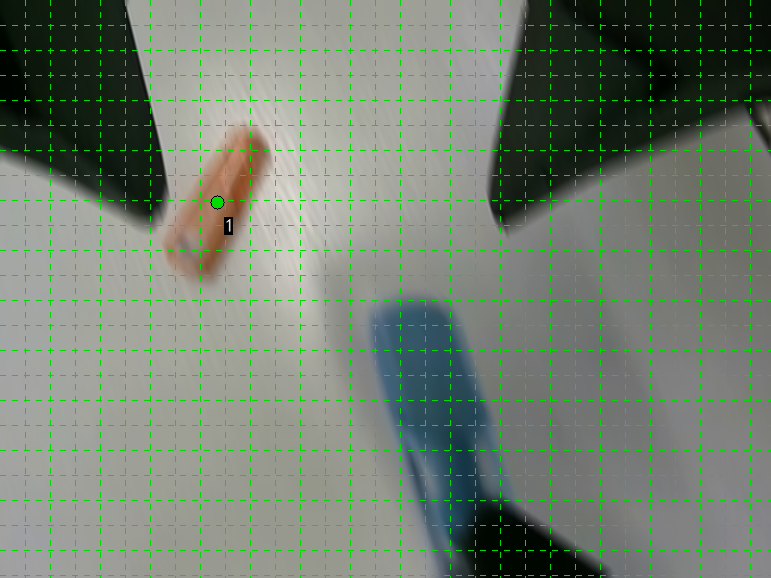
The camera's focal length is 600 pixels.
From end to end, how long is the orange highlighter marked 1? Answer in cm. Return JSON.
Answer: {"value_cm": 8.6}
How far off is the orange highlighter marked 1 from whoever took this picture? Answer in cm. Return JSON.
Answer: {"value_cm": 32.7}
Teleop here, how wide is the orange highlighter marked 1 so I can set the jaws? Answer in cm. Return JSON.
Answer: {"value_cm": 2.7}
